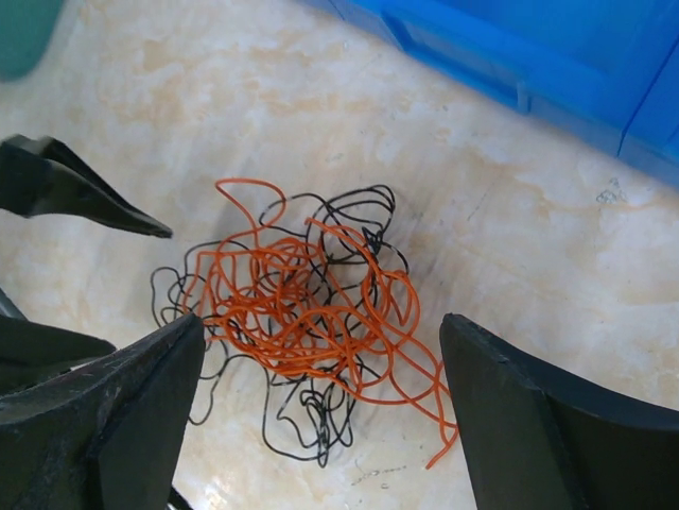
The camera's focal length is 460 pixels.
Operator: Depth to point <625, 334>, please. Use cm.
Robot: About 19 cm from the camera.
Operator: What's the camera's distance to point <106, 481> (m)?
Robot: Somewhere near 0.08 m.
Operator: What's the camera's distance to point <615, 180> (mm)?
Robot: I'd say 200 mm.
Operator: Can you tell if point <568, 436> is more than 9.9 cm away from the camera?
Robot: nope
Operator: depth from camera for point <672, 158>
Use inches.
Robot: I'd say 6 in.
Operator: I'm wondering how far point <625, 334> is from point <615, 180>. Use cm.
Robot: Straight line: 7 cm.
